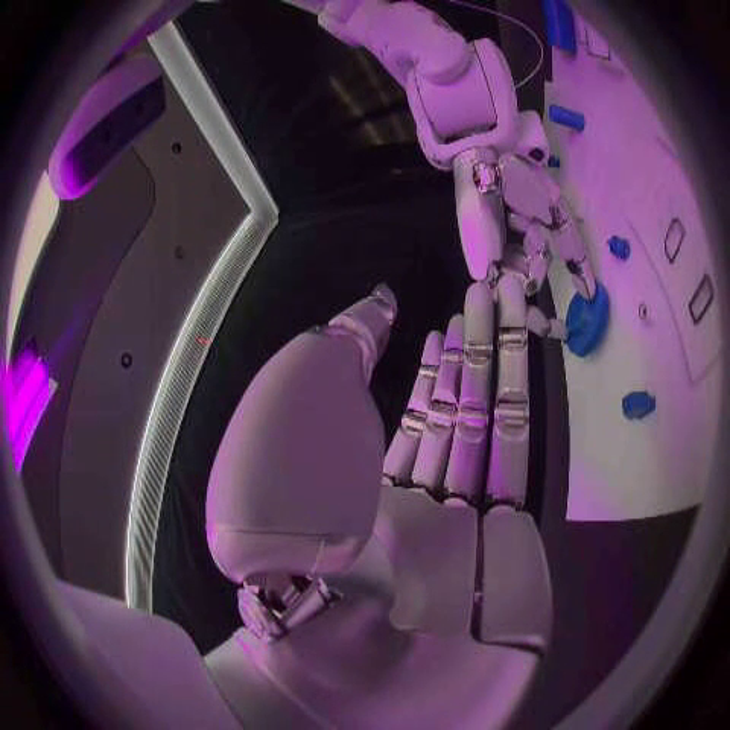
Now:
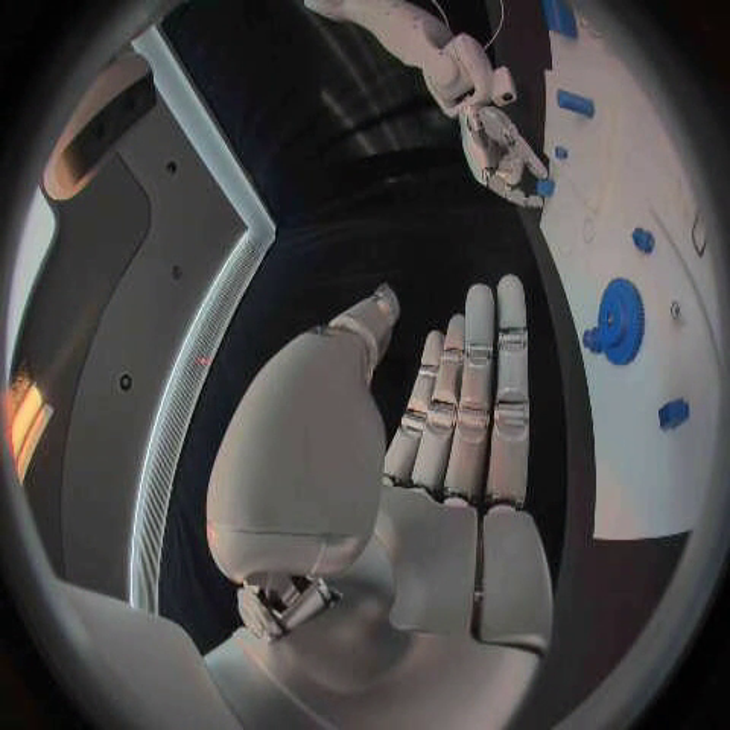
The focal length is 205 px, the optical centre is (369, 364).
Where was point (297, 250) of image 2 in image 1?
[299, 235]
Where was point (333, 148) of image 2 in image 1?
[339, 136]
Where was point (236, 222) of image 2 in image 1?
[239, 205]
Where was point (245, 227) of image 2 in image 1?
[248, 210]
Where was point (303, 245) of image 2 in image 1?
[306, 231]
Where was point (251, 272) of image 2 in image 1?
[253, 255]
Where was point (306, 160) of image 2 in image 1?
[311, 146]
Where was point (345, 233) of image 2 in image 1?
[348, 221]
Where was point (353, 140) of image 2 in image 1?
[361, 129]
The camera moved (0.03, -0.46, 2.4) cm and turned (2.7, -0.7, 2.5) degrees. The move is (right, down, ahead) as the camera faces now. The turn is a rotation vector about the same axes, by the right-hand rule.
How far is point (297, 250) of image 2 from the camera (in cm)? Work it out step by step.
Match in image 1: (299, 235)
Lens distortion: too large to triangulate
Depth by eye ~ 119.0 cm
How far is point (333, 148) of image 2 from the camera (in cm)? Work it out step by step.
Match in image 1: (339, 136)
Lens distortion: too large to triangulate
Depth by eye ~ 96.6 cm
